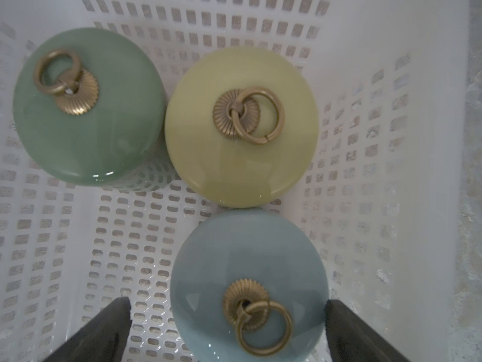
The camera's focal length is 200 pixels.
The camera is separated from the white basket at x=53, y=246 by 17.4 cm.
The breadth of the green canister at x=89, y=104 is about 7.8 cm.
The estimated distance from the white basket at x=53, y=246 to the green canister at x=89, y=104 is 13.8 cm.
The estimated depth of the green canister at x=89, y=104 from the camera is 10.0 cm.
